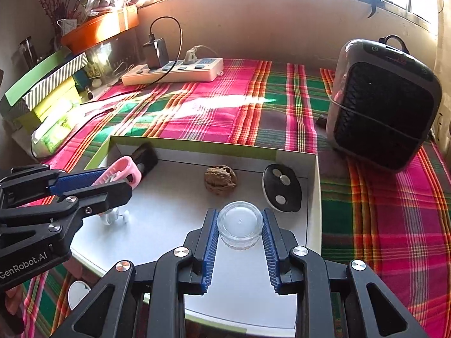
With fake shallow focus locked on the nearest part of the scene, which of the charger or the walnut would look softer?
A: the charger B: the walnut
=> A: the charger
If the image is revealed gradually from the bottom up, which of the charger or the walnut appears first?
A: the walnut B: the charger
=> A: the walnut
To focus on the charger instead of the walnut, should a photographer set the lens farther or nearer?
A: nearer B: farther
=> B: farther
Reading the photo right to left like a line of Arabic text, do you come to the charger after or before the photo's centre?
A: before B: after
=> B: after
